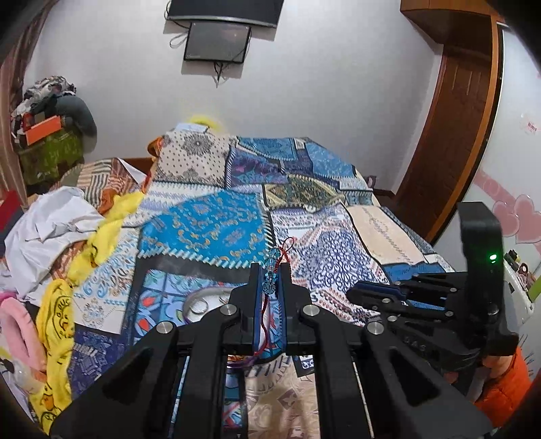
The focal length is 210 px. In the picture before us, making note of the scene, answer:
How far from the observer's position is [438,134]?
1.419m

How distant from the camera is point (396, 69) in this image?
1264 mm

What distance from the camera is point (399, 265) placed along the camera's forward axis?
0.988 ft

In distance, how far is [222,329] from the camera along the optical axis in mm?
69

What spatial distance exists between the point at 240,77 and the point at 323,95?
2.104ft

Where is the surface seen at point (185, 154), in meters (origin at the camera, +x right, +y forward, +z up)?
(-0.262, 0.576, 0.194)

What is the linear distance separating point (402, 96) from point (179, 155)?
2.033 meters

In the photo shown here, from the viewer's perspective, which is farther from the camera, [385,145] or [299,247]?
[385,145]

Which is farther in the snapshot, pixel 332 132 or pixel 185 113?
pixel 332 132

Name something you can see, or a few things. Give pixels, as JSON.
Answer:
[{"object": "blue bead bracelet", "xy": [270, 281]}, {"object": "wooden door", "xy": [453, 128]}]

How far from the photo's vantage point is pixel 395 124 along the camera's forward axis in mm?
1639

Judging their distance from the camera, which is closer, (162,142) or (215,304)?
(215,304)

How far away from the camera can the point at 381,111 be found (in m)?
1.530

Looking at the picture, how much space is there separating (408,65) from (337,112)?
39.27 inches

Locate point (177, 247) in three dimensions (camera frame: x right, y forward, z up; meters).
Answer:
(-0.138, 0.283, -0.044)

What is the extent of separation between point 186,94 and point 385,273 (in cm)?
148.4

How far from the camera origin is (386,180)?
6.824 feet

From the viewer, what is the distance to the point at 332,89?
1350 millimetres
